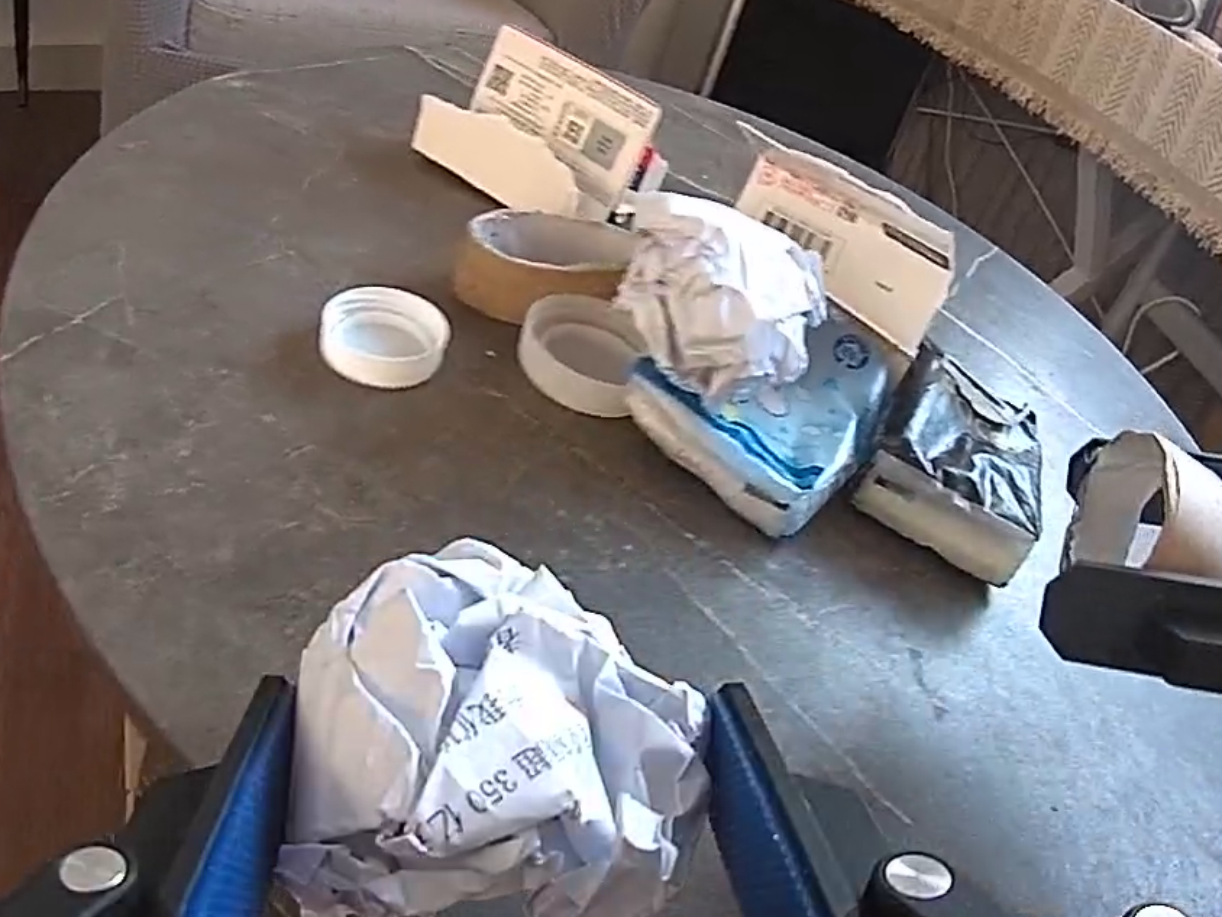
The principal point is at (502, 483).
Report the vector from the camera to the white lid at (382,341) as three numbers in centimeters, with axes x right, y up, z backward. -2.9, 3.3, -22.2
From the gripper camera's point of view, where exactly is the brown tape roll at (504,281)? Please answer with x, y, z in centimeters using the axes x right, y up, z backward. 0.1, 5.2, -24.0
